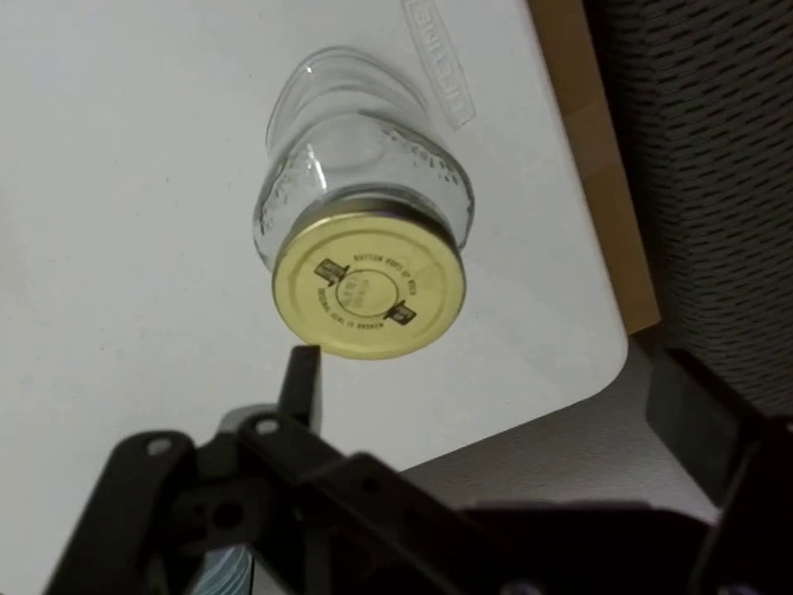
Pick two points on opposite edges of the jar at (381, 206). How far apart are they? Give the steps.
True span: about 8.2 cm
Edges: (260, 193), (471, 216)
Apparent span = sqrt((471 - 260)^2 + (216 - 193)^2) = 212 px
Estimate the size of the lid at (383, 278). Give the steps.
True span: about 6.3 cm
Edges: (273, 278), (463, 278)
Apparent span = 463 - 273 = 190 px
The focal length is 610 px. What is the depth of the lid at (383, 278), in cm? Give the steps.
Depth = focal length * true span / apparent span = 610 * 6.3 / 190 = 20.2 cm
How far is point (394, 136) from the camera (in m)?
0.220
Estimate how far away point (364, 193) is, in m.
0.197
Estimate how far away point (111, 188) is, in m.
0.360
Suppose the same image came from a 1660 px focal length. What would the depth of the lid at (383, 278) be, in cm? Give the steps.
Depth = focal length * true span / apparent span = 1660 * 6.3 / 190 = 55.0 cm
